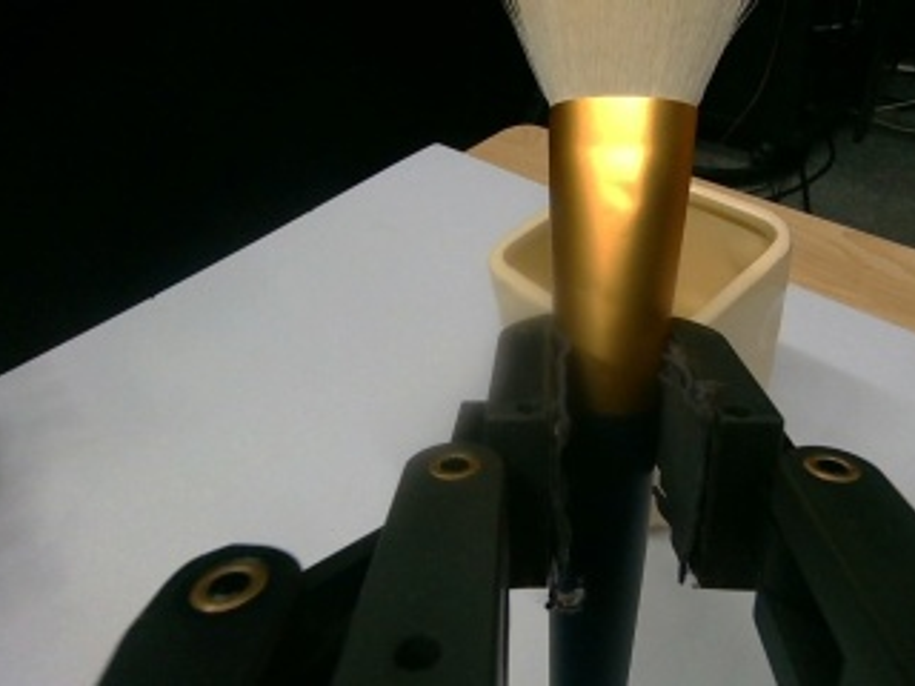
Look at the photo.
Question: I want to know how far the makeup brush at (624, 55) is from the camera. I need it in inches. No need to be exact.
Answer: 3 inches

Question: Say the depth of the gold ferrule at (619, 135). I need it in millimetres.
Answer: 81 millimetres

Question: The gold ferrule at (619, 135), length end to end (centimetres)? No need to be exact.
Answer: 4 centimetres

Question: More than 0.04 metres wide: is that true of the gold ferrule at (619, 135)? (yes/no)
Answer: no

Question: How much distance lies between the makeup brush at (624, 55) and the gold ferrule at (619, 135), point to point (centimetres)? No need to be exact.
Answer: 1 centimetre

